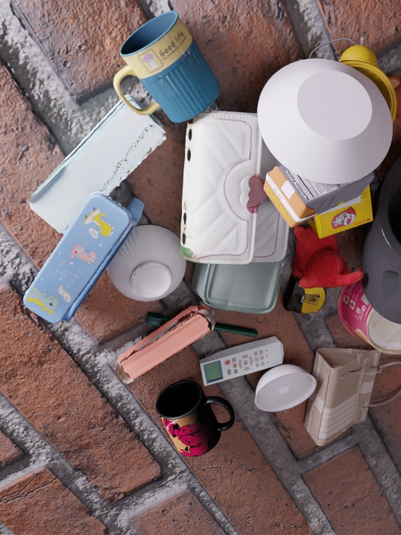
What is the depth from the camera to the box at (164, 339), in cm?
105.7
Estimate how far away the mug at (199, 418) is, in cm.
113.0
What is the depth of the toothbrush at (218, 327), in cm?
108.6
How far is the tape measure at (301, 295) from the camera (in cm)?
109.3
